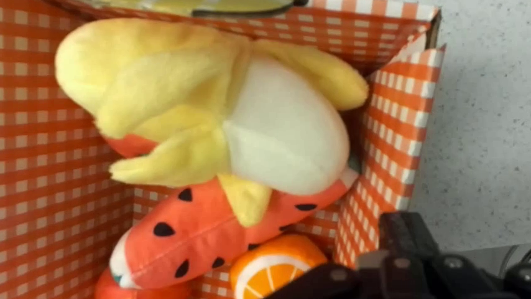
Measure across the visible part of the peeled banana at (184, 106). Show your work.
Actual size ~ 12.4 cm
Opposite edges: (55, 66), (347, 158)
Size in pixels = sqrt((347 - 55)**2 + (158 - 66)**2) = 306 px
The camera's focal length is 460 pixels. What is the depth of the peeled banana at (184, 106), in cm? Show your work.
Distance from the camera = focal length * actual size / size in pixels = 460 * 12.4 / 306 = 18.6 cm
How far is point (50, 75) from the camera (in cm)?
21.5
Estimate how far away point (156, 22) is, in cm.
18.4
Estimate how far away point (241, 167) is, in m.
0.191
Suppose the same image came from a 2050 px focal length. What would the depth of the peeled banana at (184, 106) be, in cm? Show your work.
Distance from the camera = focal length * actual size / size in pixels = 2050 * 12.4 / 306 = 83.1 cm
